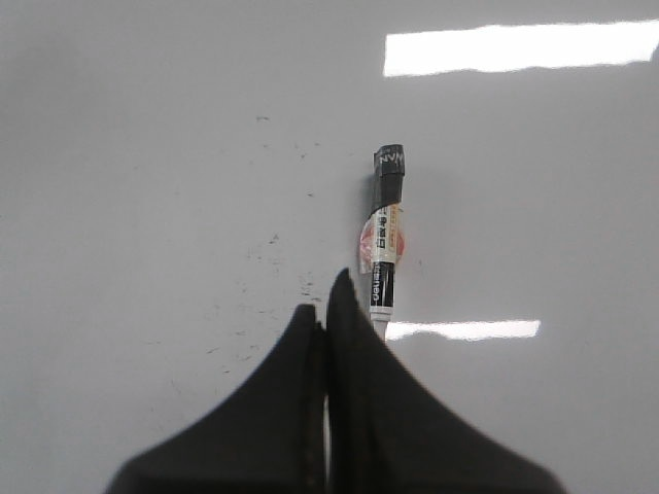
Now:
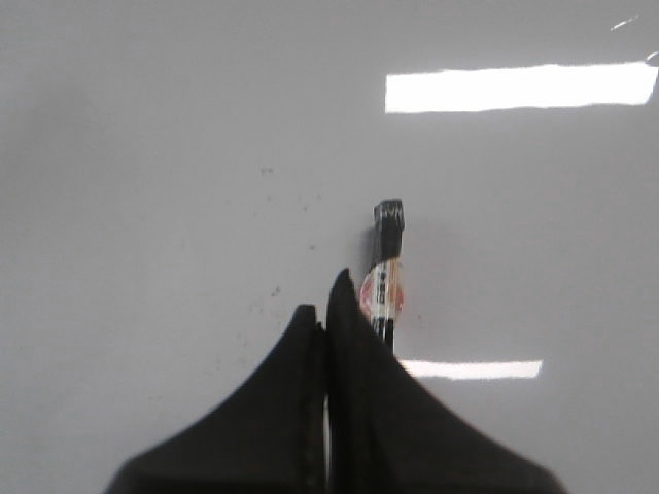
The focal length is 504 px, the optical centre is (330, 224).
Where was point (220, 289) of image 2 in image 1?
[218, 237]
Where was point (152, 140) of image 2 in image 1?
[145, 86]
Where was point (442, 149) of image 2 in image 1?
[443, 95]
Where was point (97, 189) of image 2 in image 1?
[89, 137]
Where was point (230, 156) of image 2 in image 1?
[225, 103]
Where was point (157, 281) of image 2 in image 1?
[153, 229]
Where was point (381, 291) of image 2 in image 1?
[381, 236]
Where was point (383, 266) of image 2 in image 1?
[383, 211]
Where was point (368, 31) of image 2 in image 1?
out of view
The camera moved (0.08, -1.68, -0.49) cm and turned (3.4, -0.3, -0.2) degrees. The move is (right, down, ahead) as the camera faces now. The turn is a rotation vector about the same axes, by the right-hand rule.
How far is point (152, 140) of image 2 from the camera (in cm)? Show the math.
Match in image 1: (145, 86)
Lens distortion: small
With the camera's turn undone = (145, 86) rotated by (-3.4, 0.3, 0.2) degrees = (151, 117)
Disparity in y = 117 - 140 = -23 px
Pixels from centre = 117 - 224 = -107 px
Depth = (focal length * move down - pixels from centre * move ahead) / disparity = (504 * (-1.68) - (-107) * (-0.49)) / (-23) = (-846.72 - 52.43) / (-23) = -899.15 / (-23) = 39.1 cm
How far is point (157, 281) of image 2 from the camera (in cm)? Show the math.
Match in image 1: (153, 229)
Lens distortion: small
With the camera's turn undone = (153, 229) rotated by (-3.4, 0.3, 0.2) degrees = (155, 258)
Disparity in y = 258 - 281 = -23 px
Pixels from centre = 258 - 224 = 34 px
Depth = (focal length * move down - pixels from centre * move ahead) / disparity = (504 * (-1.68) - 34 * (-0.49)) / (-23) = (-846.72 - (-16.66)) / (-23) = -830.06 / (-23) = 36.1 cm
